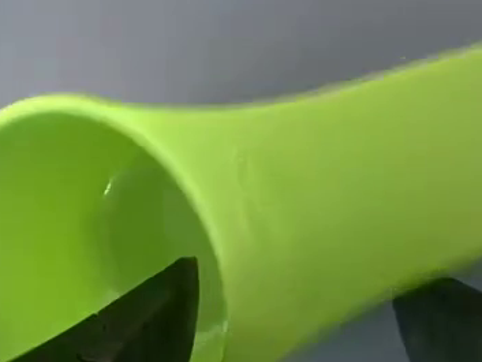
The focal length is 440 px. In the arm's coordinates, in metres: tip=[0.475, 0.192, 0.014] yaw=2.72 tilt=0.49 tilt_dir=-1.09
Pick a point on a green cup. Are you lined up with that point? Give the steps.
Green cup: at (266, 209)
Going straight down, the gripper lands at: (297, 276)
Offset right in the picture ≈ 0.008 m, after correcting for the viewing angle (in raw pixels, the point is left of the landing spot)
Offset up in the picture ≈ 0.019 m
Picture right, in the arm's axes = (cos(yaw), sin(yaw)) = (cos(2.72), sin(2.72)) = (-0.912, 0.409)
Picture up, in the arm's axes = (-sin(yaw), cos(yaw)) = (-0.409, -0.912)
Move = offset right × picture right + offset up × picture up = 0.008 × (-0.912, 0.409) + 0.019 × (-0.409, -0.912) = (-0.015, -0.014) m
New position = tip + move = (0.475, 0.192) + (-0.015, -0.014) = (0.460, 0.178) m
Distance to move = √((-0.015)² + (-0.014)²) = 0.021 m
Lined up (within 0.02 m)? 0.021 ≥ 0.02, so no
